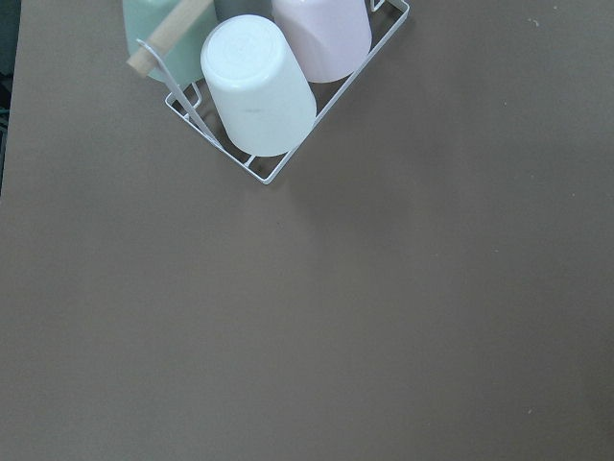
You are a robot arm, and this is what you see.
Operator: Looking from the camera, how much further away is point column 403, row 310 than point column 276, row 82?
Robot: ~123 mm
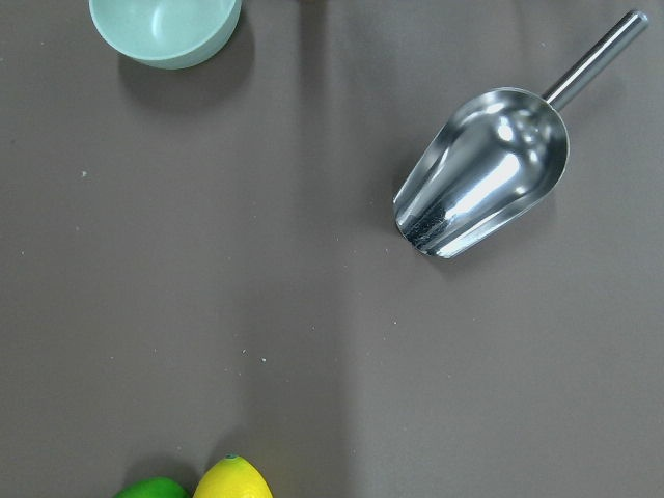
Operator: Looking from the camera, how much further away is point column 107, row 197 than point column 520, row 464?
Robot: ~69 mm
